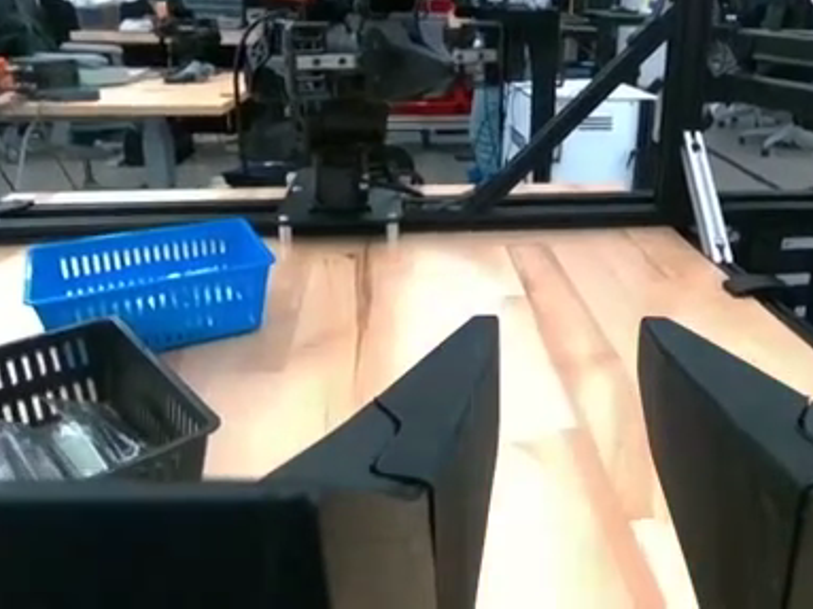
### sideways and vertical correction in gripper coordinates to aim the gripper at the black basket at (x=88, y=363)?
Left by 26.0 cm, down by 15.3 cm.

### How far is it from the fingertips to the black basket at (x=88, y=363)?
39.4 cm.

